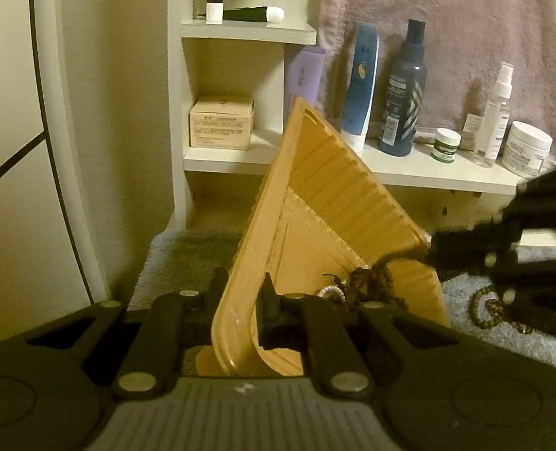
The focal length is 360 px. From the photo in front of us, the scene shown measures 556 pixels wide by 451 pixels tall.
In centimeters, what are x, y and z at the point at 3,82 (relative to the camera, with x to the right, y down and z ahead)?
(-27.0, -13.7, 25.7)

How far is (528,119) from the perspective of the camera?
39.7 centimetres

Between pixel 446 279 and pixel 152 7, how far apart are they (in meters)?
0.450

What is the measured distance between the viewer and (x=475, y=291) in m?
0.354

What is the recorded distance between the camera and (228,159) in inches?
13.65

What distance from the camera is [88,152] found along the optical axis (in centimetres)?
43.4

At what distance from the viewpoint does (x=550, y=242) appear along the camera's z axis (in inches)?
17.58

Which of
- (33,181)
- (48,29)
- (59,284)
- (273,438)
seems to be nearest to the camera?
(273,438)

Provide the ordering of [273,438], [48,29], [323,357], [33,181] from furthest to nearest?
[33,181], [48,29], [323,357], [273,438]

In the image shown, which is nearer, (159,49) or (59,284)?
(159,49)

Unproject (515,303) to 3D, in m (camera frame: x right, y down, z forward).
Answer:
(0.125, 0.043, 0.156)

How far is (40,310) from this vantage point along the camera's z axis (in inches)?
14.55

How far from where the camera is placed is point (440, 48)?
348 mm

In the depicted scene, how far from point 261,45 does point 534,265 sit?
0.338 meters

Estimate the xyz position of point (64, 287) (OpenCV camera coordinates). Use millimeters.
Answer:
(-293, 93, 432)

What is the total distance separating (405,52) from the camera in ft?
1.091

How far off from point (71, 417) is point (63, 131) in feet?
1.376

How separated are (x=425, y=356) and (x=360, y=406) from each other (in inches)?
0.83

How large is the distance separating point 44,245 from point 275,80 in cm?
34.4

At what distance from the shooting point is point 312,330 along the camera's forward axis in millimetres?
83

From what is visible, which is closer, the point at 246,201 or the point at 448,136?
the point at 448,136

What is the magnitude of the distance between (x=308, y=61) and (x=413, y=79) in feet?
0.383

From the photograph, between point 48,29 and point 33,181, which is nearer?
point 48,29
